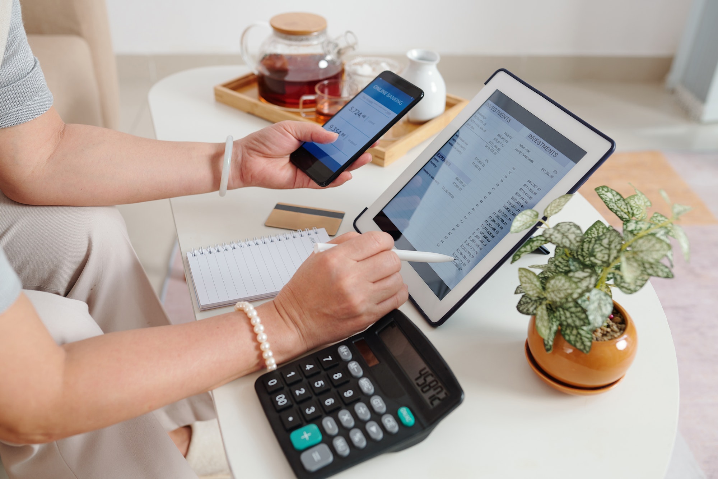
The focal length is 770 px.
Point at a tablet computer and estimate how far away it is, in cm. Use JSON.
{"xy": [483, 188], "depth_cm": 72.3}
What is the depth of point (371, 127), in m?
0.829
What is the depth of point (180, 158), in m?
0.842
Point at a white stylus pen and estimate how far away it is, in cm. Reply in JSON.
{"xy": [400, 254], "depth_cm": 69.9}
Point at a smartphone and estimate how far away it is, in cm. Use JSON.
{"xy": [357, 127], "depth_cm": 83.7}
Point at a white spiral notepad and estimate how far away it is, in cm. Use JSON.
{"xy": [250, 267], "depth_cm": 75.6}
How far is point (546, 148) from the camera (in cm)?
68.9
